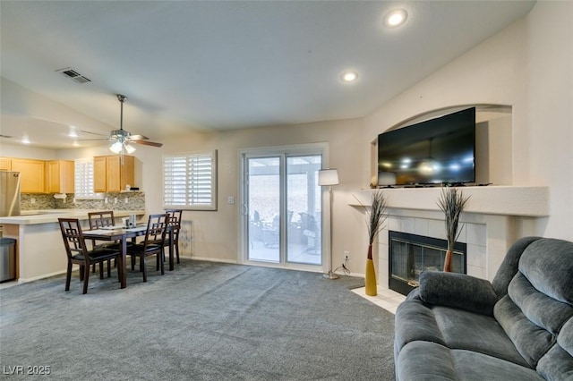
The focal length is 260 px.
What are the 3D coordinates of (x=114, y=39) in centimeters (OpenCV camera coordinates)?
(-175, -153, 265)

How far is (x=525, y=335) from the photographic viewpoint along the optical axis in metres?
1.34

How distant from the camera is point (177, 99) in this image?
151 inches

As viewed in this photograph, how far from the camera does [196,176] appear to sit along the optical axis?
5.09 m

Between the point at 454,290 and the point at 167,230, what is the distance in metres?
4.06

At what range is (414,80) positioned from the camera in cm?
298

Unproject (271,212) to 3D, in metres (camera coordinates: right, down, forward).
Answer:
(-0.26, 0.39, 4.63)

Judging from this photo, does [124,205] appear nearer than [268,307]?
No

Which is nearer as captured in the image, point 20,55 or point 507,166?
point 507,166

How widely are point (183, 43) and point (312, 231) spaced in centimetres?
315

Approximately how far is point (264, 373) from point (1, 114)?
16.1ft

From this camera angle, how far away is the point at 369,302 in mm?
3006

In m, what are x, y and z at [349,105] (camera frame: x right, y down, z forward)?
(0.89, -1.21, 3.69)

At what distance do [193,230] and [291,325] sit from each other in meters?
3.29

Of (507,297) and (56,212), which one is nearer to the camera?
(507,297)

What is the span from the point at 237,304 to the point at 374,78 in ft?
9.96

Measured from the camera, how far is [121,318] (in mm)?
2609

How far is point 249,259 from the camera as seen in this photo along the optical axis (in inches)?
188

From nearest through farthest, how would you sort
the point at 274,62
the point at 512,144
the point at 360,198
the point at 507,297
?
1. the point at 507,297
2. the point at 512,144
3. the point at 274,62
4. the point at 360,198

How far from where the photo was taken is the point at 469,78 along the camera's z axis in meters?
2.46

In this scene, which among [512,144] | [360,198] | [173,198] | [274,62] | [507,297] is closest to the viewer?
[507,297]

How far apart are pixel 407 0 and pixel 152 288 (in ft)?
13.6

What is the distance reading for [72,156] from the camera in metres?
6.35
